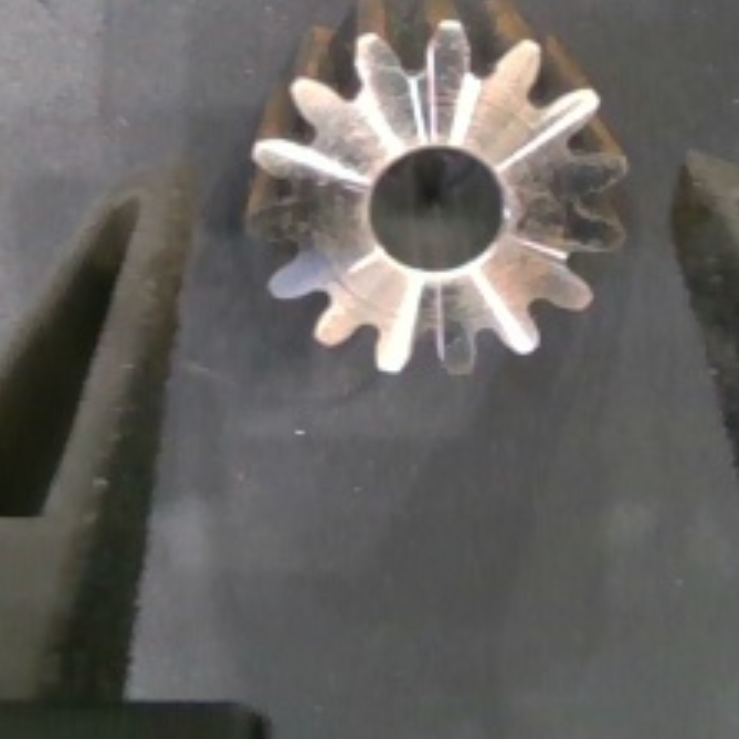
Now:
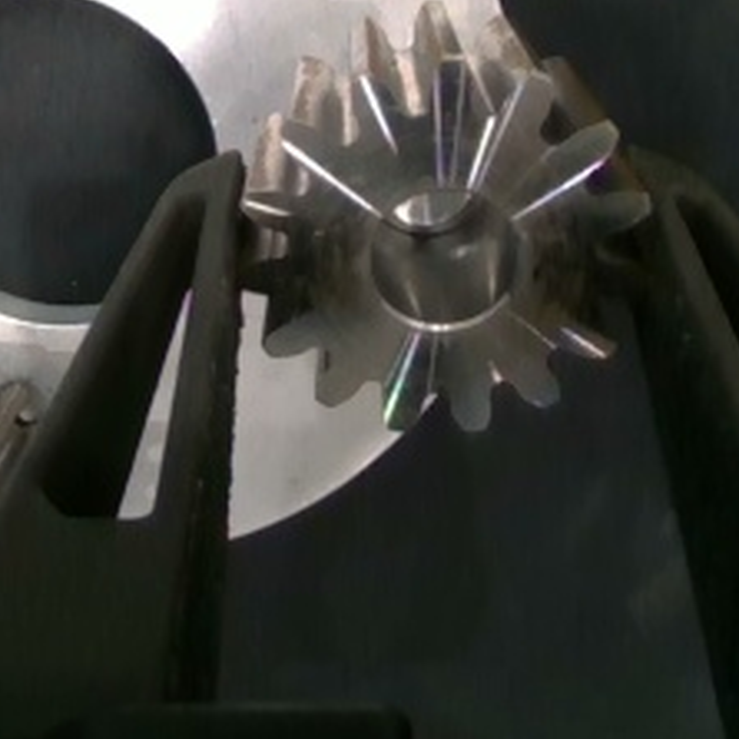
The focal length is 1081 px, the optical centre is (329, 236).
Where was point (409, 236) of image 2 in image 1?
moved
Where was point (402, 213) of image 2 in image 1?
moved
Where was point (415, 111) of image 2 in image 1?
moved
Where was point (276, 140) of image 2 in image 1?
moved
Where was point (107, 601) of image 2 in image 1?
on the gripper
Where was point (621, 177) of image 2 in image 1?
on the gripper
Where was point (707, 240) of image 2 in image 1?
on the gripper
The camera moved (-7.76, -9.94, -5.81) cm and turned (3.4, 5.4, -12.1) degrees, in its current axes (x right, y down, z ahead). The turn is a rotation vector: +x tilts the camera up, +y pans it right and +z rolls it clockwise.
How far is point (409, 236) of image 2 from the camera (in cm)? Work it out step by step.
In image 1: it moved, so can't triangulate
Estimated depth ≈ 10.5 cm
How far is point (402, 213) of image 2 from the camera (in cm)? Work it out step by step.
In image 1: it moved, so can't triangulate
Estimated depth ≈ 10.4 cm
